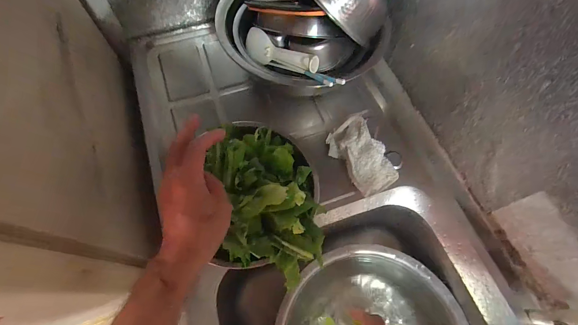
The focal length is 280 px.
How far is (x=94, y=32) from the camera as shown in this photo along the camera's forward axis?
54.3 cm

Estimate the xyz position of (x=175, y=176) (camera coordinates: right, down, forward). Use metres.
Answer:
(-0.117, 0.014, 0.292)

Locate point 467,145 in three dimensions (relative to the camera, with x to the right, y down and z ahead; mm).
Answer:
(306, -28, 487)

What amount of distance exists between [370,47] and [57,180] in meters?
0.527

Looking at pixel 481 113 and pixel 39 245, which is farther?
pixel 481 113

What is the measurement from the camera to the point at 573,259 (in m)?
0.374

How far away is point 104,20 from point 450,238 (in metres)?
0.812

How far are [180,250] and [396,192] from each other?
0.395 m

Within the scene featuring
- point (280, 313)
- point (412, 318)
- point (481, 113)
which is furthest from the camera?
point (412, 318)

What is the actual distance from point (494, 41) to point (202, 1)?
1.856 feet

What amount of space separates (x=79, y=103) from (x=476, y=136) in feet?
2.011

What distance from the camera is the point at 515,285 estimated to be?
18.76 inches

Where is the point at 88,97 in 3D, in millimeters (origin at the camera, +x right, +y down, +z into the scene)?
(-314, -102, 442)

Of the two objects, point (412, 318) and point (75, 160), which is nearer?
point (75, 160)

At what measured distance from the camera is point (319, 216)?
52.4cm

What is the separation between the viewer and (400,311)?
0.581 m

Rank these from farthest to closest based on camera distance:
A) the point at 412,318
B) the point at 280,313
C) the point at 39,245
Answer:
the point at 412,318 > the point at 280,313 > the point at 39,245

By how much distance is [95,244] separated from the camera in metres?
0.386

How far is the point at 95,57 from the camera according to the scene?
51.6 centimetres

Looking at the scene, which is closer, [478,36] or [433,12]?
[478,36]

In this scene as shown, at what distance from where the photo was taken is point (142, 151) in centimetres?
55.0

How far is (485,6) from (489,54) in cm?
6.4

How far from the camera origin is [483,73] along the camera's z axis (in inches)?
16.34
